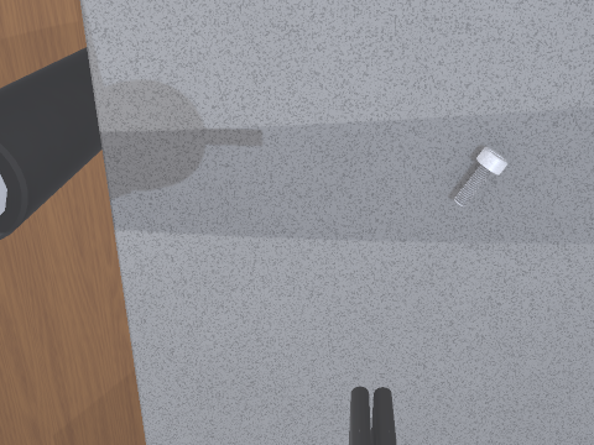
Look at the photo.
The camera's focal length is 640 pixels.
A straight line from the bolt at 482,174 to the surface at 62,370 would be 132.5 centimeters long.
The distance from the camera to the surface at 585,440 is 53.3 centimeters.
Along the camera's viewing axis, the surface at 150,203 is 46.8 centimeters out.
